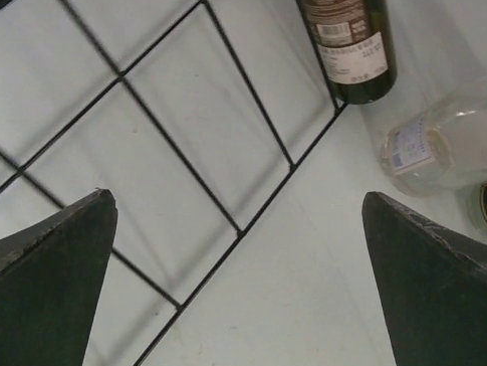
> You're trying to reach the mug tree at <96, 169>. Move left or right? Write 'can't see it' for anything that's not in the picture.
can't see it
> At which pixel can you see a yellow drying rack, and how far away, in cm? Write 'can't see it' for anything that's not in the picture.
can't see it
> How much farther forward along the approach axis is the rack at <114, 78> than the fingertips? [cm] Round it. Write 'can't see it' for anything that's not in the picture.
approx. 26 centimeters
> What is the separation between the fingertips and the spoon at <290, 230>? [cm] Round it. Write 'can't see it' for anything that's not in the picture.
can't see it
